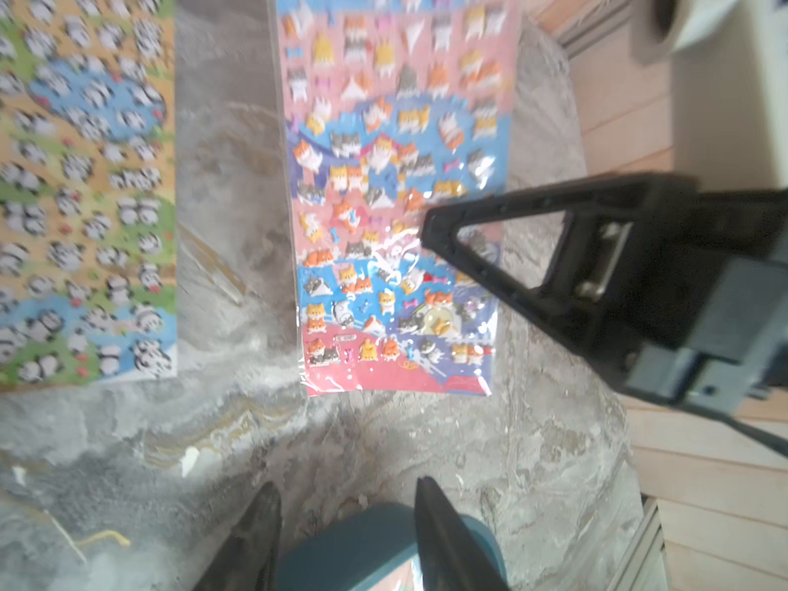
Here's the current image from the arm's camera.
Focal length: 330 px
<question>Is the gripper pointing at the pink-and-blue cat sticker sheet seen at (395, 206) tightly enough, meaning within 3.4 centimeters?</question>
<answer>no</answer>
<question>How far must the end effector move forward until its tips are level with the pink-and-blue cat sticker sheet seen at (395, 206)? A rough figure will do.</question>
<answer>approximately 8 centimeters</answer>
